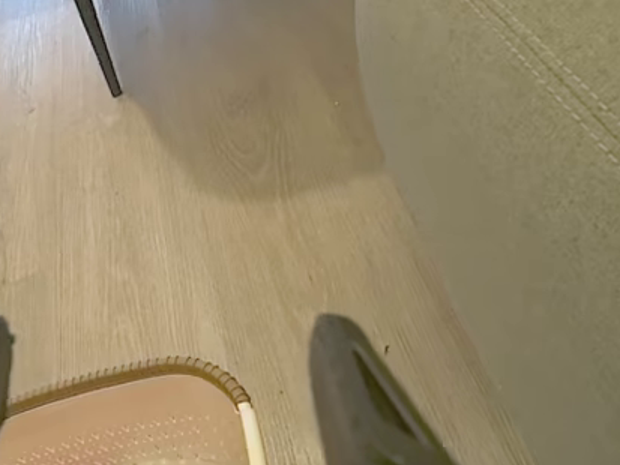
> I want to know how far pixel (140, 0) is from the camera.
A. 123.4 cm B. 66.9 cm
A
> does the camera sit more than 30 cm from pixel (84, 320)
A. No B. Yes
B
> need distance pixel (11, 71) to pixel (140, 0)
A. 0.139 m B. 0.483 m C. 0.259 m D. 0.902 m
C
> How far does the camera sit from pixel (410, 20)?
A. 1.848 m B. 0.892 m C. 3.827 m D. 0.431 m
D
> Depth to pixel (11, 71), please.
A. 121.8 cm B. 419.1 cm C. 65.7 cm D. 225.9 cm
A
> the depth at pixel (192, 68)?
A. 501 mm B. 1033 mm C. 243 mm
B
